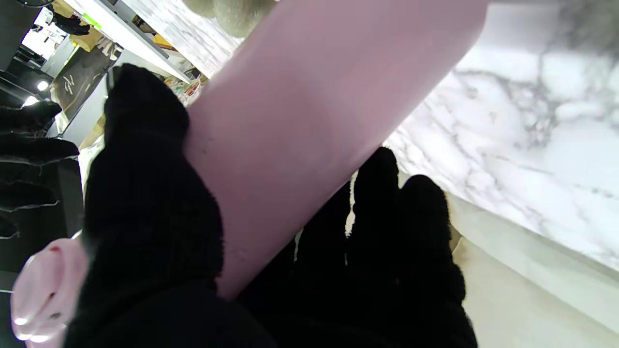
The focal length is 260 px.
**Find the distance between pixel (572, 106) and the camera.**
~5.5 inches

**Tell me the distance from the viewpoint to pixel (531, 223).**
~11.3 inches

**Pixel (94, 64) vs pixel (162, 62): how much deeper into the scene is the first?**
~51.1 inches

**Estimate the true distance between pixel (572, 106) and pixel (531, 223).**
~7.9 inches

**Tell me the distance between pixel (162, 62) and pixel (501, 190).**
~57.0 inches

**Pixel (596, 246) or pixel (561, 303), farther from camera?**
pixel (561, 303)

**Distance of pixel (501, 190) from the lens?**
~10.5 inches

